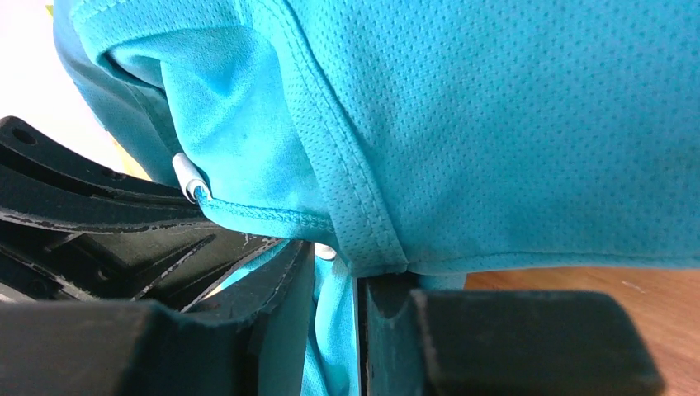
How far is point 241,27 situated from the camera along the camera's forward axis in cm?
9.4

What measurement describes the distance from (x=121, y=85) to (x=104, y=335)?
15.5 cm

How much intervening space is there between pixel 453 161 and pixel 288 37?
50 millimetres

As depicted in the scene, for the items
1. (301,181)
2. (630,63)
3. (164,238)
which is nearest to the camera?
(630,63)

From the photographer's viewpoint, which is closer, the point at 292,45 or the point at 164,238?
the point at 292,45

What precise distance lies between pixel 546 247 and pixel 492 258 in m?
0.01

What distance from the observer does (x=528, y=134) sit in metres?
0.08

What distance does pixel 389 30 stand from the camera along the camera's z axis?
7.6 cm

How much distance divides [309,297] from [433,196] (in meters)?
0.07

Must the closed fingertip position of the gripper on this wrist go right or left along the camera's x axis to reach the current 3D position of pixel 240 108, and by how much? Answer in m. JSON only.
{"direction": "left", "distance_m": 0.026}

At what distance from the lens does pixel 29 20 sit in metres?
0.45

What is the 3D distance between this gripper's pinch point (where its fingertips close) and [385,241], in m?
0.06

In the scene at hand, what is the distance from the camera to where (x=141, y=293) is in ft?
0.52

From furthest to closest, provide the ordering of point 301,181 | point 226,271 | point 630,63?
point 226,271
point 301,181
point 630,63

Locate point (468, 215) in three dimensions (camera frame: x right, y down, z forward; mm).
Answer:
(31, 5, 89)

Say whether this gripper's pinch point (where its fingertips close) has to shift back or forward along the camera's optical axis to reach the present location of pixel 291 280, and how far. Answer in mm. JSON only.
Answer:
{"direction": "back", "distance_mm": 54}

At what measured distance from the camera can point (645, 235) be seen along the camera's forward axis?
0.07 m

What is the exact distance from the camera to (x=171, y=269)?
0.531 feet

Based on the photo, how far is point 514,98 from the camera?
0.07 metres

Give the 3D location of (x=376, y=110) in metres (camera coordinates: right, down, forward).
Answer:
(0.007, -0.020, 0.085)

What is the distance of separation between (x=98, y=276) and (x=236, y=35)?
11.8cm

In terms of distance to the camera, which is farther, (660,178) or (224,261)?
(224,261)

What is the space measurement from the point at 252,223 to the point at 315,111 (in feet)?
0.17

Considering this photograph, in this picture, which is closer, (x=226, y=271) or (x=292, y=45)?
(x=292, y=45)

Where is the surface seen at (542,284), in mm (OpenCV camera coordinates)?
(54, 24, 97)

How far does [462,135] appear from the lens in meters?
0.08

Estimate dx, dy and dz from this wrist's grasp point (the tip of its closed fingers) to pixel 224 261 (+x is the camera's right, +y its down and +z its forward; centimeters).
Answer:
(-5.5, 1.5, 2.7)
